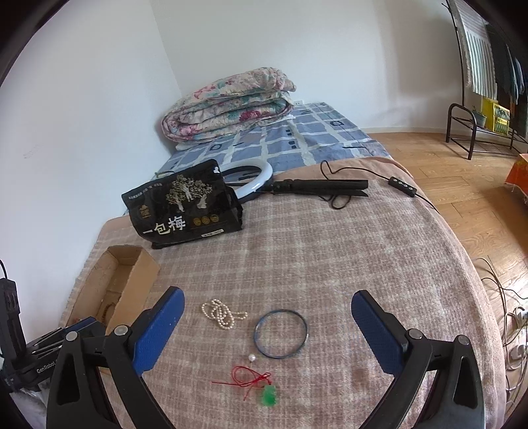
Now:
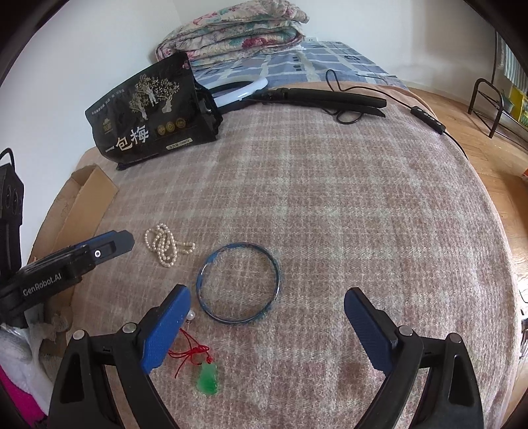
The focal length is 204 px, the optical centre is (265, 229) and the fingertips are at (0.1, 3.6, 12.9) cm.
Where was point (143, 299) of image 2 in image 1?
[210, 352]
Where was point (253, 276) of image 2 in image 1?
[291, 328]
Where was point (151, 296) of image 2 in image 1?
[218, 350]
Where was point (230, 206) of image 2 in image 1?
[267, 286]
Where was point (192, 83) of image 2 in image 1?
[223, 186]
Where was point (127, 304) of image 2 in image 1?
[194, 358]
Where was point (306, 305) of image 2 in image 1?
[325, 340]
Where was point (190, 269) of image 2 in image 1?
[245, 329]
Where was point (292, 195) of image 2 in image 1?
[308, 275]
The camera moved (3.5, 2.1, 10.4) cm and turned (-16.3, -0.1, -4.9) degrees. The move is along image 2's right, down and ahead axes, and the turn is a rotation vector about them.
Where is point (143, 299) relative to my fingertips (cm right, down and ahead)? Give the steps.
Same point in image 1: (210, 352)
Lens distortion: too large to triangulate
Depth by eye ≈ 16.5 cm
Right of the camera ≈ -12.0 cm
Down from the camera ≈ 6.8 cm
From the fingertips = (right, down, depth) - fingertips = (-12.0, 6.8, 16.5) - (0.1, 3.6, 12.9) = (-12.1, 3.2, 3.6) cm
Between the fingers? no
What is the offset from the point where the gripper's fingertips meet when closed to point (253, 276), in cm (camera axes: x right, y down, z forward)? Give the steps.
Same point in image 1: (291, 328)
Lens distortion: small
Without the rotation = (291, 328) rotated by (16.3, 0.1, 4.9) degrees = (284, 265)
Parallax in x = 284 - 253 = 31 px
Pixels from centre = 284 - 265 = 19 px
Depth = (focal length · move right - pixels from centre · move ahead) / parallax = (204 · 3.5 - 19 · 10.4) / 31 = (714 - 197.6) / 31 = 516.4 / 31 = 16.7 cm
Right of the camera = (x - centre x) · depth / focal length = (253 - 265) · 16.7 / 204 = -1.0 cm
Down from the camera = (y - centre y) · depth / focal length = (276 - 229) · 16.7 / 204 = 3.8 cm
From the fingertips = (right, down, depth) - fingertips = (-1.0, 3.8, 16.7) - (0.1, 3.6, 12.9) = (-1.1, 0.2, 3.8) cm
Between the fingers? no
